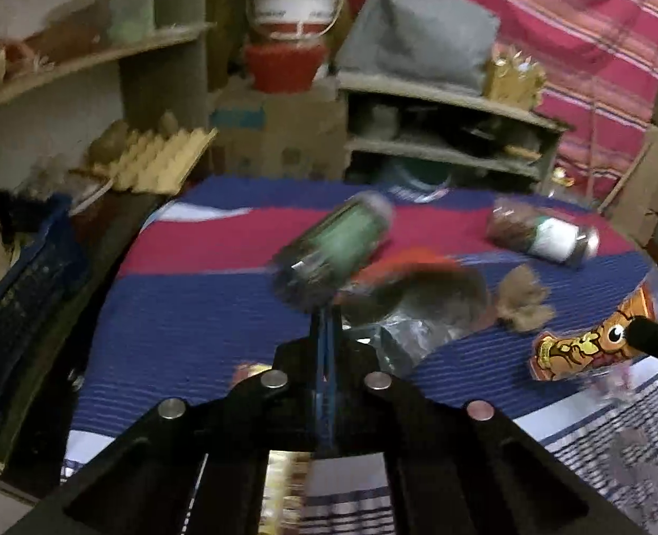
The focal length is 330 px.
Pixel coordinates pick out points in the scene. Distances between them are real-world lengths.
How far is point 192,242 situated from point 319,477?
0.257m

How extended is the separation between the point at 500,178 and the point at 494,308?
3.470 ft

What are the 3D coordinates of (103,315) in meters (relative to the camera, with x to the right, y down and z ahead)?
(-0.212, 0.050, 0.256)

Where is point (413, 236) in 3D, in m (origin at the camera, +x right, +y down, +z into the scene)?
(0.096, -0.034, 0.365)

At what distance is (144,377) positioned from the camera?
21.6 cm

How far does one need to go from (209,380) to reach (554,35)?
161.3 cm

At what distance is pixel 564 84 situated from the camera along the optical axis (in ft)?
3.353

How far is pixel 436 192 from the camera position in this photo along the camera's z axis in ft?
1.386

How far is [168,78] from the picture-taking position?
25.64 inches

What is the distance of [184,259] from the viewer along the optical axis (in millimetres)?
310

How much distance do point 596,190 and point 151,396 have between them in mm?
1978

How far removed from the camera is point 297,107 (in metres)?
0.734

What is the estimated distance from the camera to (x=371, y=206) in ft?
1.028

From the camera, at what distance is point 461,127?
90.9 centimetres

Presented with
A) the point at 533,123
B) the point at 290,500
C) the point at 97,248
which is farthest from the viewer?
the point at 533,123

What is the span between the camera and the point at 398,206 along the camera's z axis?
0.398m

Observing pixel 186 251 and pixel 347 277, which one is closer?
pixel 347 277

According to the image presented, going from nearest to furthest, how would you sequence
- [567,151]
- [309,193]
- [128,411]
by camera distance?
1. [128,411]
2. [309,193]
3. [567,151]

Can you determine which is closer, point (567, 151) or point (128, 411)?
point (128, 411)

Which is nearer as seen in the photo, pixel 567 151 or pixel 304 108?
pixel 304 108

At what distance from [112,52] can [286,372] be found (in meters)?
0.515

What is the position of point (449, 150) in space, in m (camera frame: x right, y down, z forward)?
(0.400, -0.381, 0.981)

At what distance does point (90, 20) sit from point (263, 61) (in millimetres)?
478
